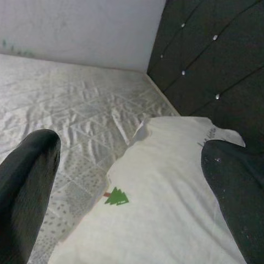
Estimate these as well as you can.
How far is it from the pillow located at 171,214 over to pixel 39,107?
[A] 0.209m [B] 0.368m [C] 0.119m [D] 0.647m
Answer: [D] 0.647m
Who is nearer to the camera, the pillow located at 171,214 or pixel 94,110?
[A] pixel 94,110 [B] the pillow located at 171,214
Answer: [B] the pillow located at 171,214
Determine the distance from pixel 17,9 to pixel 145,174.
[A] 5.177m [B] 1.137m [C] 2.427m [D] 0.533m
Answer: [B] 1.137m
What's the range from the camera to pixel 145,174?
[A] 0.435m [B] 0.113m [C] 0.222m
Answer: [A] 0.435m
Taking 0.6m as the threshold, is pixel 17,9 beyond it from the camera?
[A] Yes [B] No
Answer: [A] Yes
